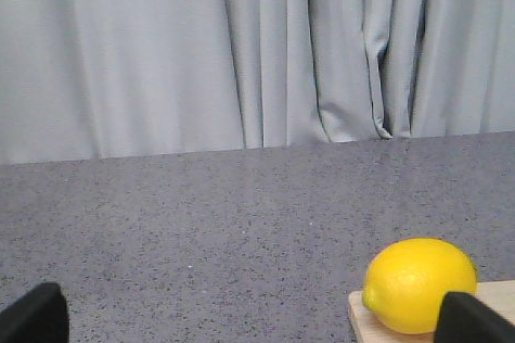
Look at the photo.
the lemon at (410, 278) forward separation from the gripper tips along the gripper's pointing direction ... 8.7 inches.
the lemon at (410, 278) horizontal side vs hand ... Right.
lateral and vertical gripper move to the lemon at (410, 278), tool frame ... Right by 4.3 inches, then down by 4.9 inches.
